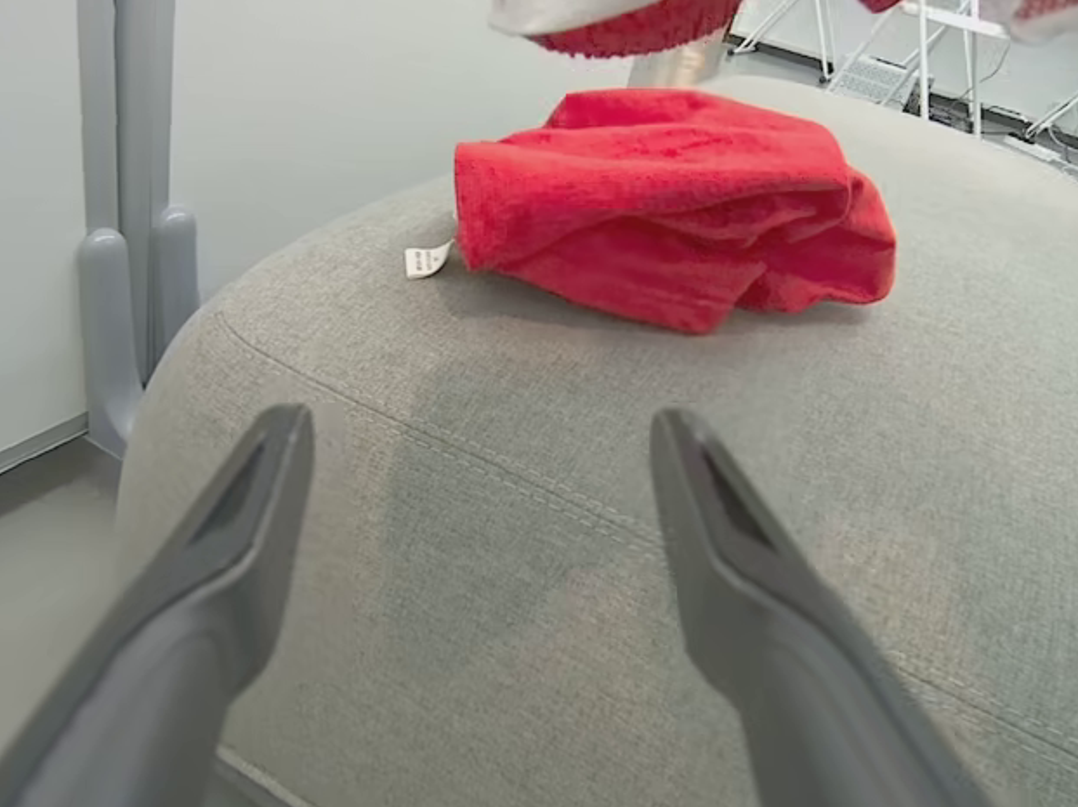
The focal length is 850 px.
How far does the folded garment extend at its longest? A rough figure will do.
196 mm
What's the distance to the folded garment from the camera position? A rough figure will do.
343 mm
